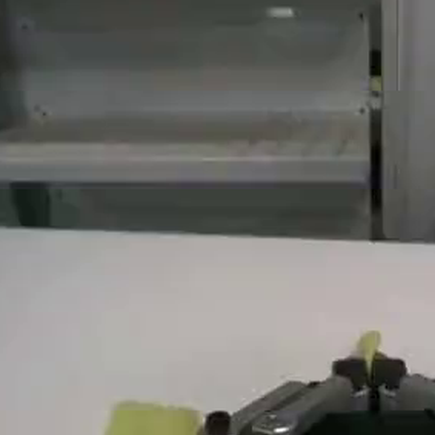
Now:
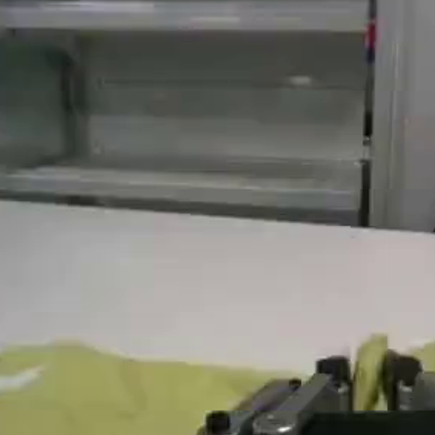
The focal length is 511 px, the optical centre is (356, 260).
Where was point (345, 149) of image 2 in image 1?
[343, 97]
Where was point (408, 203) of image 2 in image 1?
[420, 158]
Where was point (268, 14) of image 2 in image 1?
out of view
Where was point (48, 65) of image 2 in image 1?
out of view
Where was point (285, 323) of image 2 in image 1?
out of view
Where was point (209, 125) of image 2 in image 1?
[172, 77]
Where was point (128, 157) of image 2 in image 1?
[75, 124]
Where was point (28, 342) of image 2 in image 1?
out of view
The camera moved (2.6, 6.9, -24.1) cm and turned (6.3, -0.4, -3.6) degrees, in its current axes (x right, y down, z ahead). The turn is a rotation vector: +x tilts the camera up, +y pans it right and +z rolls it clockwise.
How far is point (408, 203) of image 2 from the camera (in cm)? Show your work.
Same point in image 1: (420, 158)
Lens distortion: small
Corrected for the turn = (420, 158) rotated by (-6.3, 0.4, 3.6) degrees = (427, 220)
Parallax in x = 427 - 408 = 19 px
Pixels from centre = 427 - 356 = 71 px
Depth = (focal length × move right - pixels from centre × move ahead) / parallax = (511 × 2.6 - 71 × (-24.1)) / 19 = (1328.6 - (-1711.1)) / 19 = 3039.7 / 19 = 160.0 cm
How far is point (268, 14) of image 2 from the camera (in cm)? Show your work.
Same point in image 1: out of view, so can't triangulate
Estimated depth ≈ 100.1 cm
